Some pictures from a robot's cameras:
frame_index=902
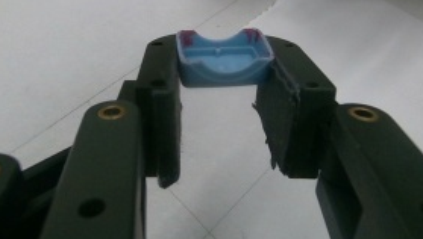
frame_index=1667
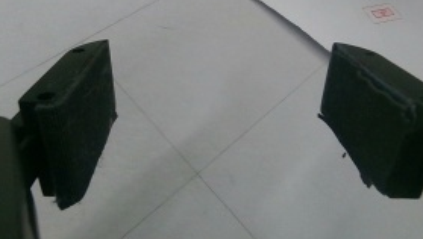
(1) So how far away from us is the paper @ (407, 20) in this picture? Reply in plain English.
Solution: In camera coordinates, the paper @ (407, 20) has a depth of 200mm.
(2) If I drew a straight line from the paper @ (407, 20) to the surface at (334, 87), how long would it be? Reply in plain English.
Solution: The estimated distance from the surface at (334, 87) to the paper @ (407, 20) is 134mm.
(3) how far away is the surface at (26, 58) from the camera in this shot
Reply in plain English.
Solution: The estimated depth of the surface at (26, 58) from the camera is 159mm.
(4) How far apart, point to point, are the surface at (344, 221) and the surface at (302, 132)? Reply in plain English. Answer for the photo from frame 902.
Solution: The straight-line distance between the surface at (344, 221) and the surface at (302, 132) is 23mm.
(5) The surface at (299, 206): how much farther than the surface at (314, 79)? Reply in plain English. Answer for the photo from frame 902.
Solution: Relative to the surface at (314, 79), the surface at (299, 206) is further back by 70mm.
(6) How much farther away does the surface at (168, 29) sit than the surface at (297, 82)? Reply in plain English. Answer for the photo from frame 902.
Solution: Taking the surface at (297, 82) as the reference, the surface at (168, 29) is farther away by 122mm.
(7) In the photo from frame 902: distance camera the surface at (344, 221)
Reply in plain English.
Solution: The surface at (344, 221) appears at a camera distance of 77mm.
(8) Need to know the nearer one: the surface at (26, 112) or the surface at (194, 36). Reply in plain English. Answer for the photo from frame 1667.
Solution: Between the surface at (26, 112) and the surface at (194, 36), the one that comes first in depth is the surface at (26, 112).
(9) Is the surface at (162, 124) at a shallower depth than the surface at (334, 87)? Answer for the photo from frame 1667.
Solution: No
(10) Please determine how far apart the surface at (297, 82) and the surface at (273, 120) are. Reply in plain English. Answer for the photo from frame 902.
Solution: A string stretched from the surface at (297, 82) to the surface at (273, 120) would measure 17mm.
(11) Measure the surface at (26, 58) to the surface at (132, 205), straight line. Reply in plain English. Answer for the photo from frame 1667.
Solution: The surface at (26, 58) and the surface at (132, 205) sit about 92mm from each other.
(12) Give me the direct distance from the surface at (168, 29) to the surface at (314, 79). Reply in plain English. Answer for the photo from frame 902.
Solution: Measured in 3D, the distance from the surface at (168, 29) to the surface at (314, 79) is 139mm.
